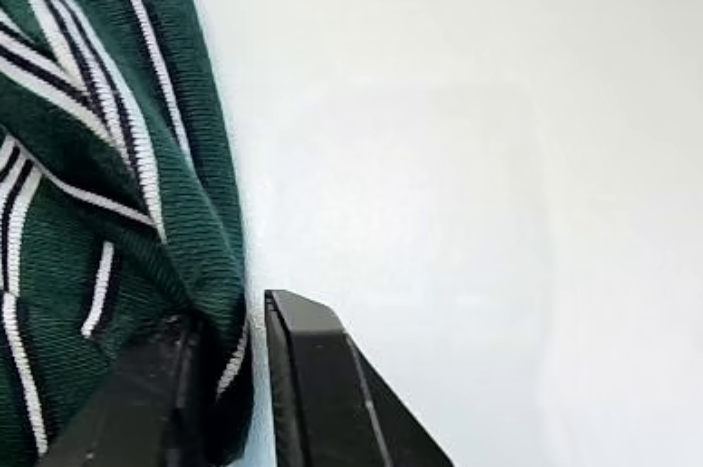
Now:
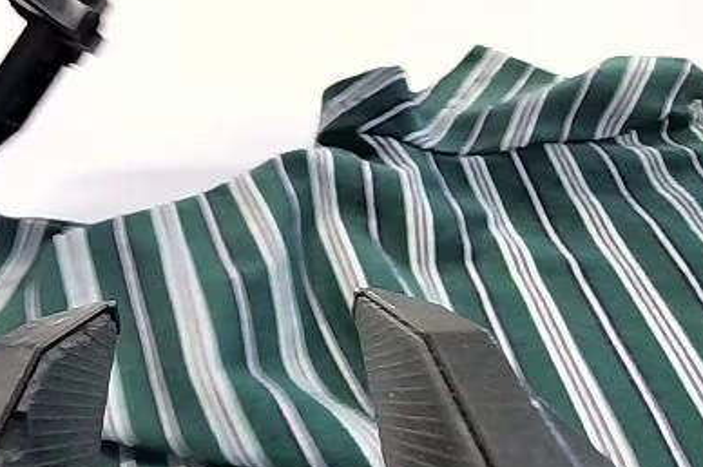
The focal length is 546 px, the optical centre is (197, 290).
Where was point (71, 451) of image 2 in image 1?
on the gripper
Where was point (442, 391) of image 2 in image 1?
on the gripper
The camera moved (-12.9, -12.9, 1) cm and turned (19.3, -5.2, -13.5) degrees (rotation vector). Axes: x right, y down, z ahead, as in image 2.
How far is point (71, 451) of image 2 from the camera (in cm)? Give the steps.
Match in image 1: it moves with the camera, so can't triangulate
Depth by eye ~ 7.8 cm
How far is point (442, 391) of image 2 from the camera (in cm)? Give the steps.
Match in image 1: it moves with the camera, so can't triangulate
Depth by eye ~ 6.5 cm
